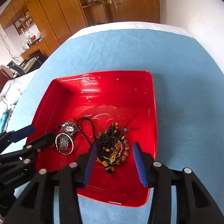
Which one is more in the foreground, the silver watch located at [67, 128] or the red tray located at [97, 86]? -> silver watch
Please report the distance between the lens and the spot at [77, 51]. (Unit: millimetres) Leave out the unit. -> 447
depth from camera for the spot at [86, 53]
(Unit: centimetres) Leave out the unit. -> 41.4
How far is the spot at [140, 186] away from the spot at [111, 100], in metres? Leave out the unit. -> 0.197
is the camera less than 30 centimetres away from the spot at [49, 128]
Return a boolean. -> True
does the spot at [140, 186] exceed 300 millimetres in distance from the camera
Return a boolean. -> False
